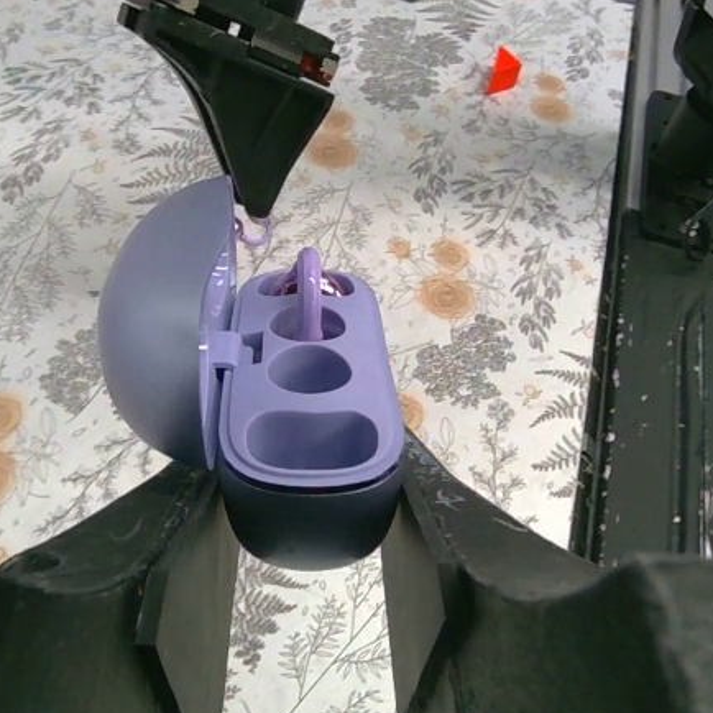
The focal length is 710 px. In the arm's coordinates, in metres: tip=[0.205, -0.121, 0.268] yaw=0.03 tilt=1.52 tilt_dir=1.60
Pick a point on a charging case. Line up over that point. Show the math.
Charging case: pixel (266, 406)
Going straight down, the gripper lands at: (310, 436)
Offset right in the picture ~ -0.009 m
Offset up in the picture ~ -0.020 m, after correcting for the viewing angle (in raw pixels, the point is above the landing spot)
Picture right, in the arm's axes = (cos(yaw), sin(yaw)) = (cos(0.03), sin(0.03)) = (1.000, 0.030)
Picture up, in the arm's axes = (-sin(yaw), cos(yaw)) = (-0.030, 1.000)
Move = offset right * picture right + offset up * picture up = -0.009 * (1.000, 0.030) + (-0.020) * (-0.030, 1.000) = (-0.008, -0.020) m
Goal = tip + move = (0.205, -0.121) + (-0.008, -0.020) = (0.197, -0.141) m
Distance to move = sqrt((-0.008)**2 + (-0.020)**2) = 0.022 m
Already lined up (within 0.02 m)? 0.022 >= 0.02, so no
